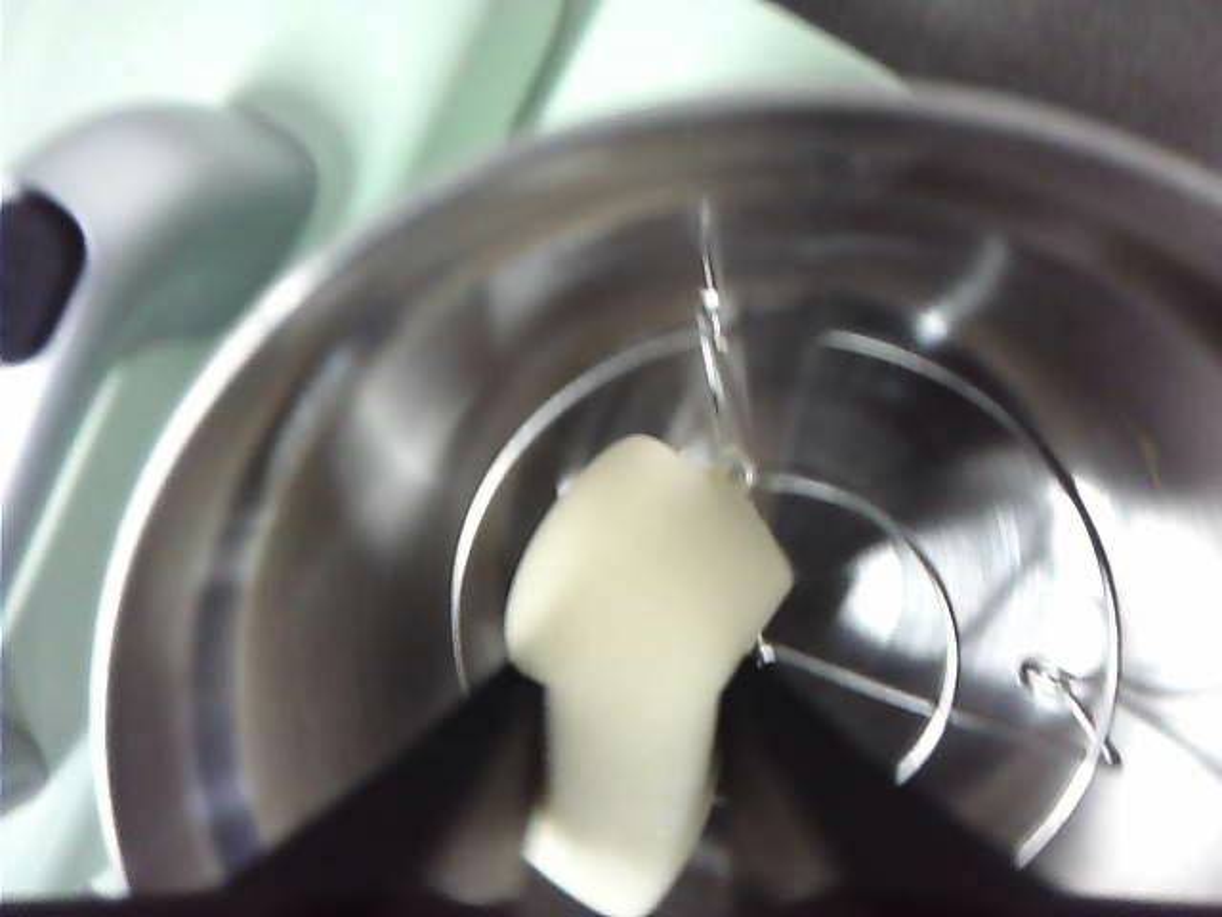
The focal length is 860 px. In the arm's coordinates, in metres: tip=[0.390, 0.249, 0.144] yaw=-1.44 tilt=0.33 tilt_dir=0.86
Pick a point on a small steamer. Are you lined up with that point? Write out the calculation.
Small steamer: pixel (251, 631)
Spot straight below the gripper: (633, 662)
Gap right in the image: about -0.051 m
Gap up in the image: about 0.005 m
Image right, in the arm's axes = (cos(yaw), sin(yaw)) = (cos(-1.44), sin(-1.44)) = (0.130, -0.991)
Image up, in the arm's axes = (-sin(yaw), cos(yaw)) = (0.991, 0.130)
Move = gap right * image right + gap up * image up = -0.051 * (0.130, -0.991) + 0.005 * (0.991, 0.130) = (-0.002, 0.051) m
Target = tip + move = (0.390, 0.249) + (-0.002, 0.051) = (0.388, 0.300) m
Length of the move = sqrt((-0.002)^2 + 0.051^2) = 0.051 m
Lined up (within 0.02 m)? 0.051 >= 0.02, so no
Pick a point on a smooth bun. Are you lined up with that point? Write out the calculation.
Smooth bun: pixel (640, 639)
Spot straight below the gripper: (633, 662)
Gap right in the image: about 0.005 m
Gap up in the image: about 0.010 m
Image right, in the arm's axes = (cos(yaw), sin(yaw)) = (cos(-1.44), sin(-1.44)) = (0.130, -0.991)
Image up, in the arm's axes = (-sin(yaw), cos(yaw)) = (0.991, 0.130)
Move = gap right * image right + gap up * image up = 0.005 * (0.130, -0.991) + 0.010 * (0.991, 0.130) = (0.011, -0.004) m
Target = tip + move = (0.390, 0.249) + (0.011, -0.004) = (0.401, 0.245) m
Length of the move = sqrt(0.011^2 + (-0.004)^2) = 0.012 m
Lined up (within 0.02 m)? 0.012 < 0.02, so yes
